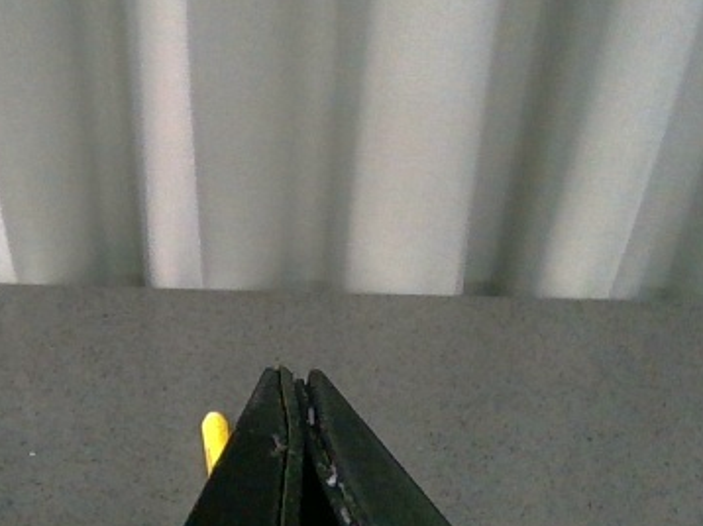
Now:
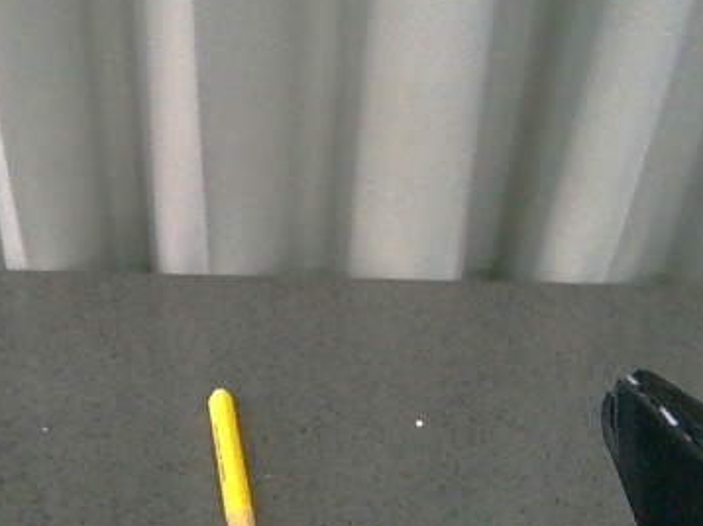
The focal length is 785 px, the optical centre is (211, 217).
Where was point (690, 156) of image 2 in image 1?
[696, 169]
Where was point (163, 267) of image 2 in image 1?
[156, 281]
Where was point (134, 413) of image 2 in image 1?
[125, 436]
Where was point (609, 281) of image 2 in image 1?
[613, 297]
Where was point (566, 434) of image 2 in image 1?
[571, 460]
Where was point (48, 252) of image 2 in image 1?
[37, 265]
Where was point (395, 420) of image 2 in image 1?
[394, 445]
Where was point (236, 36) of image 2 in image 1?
[231, 45]
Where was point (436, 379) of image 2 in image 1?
[437, 401]
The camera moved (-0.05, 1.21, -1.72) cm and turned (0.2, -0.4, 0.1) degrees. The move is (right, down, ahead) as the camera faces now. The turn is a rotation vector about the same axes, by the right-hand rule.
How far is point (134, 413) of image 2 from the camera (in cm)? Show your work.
Match in image 1: (125, 436)
Lens distortion: small
Without the rotation = (125, 436) rotated by (-0.2, 0.4, -0.1) degrees = (131, 439)
Shift in y = 439 - 413 = 26 px
Pixels from centre = 439 - 217 = 222 px
Depth = (focal length * move down - pixels from centre * move ahead) / shift = (785 * 1.21 - 222 * (-1.72)) / 26 = (949.85 - (-381.84)) / 26 = 1331.69 / 26 = 51.2 cm
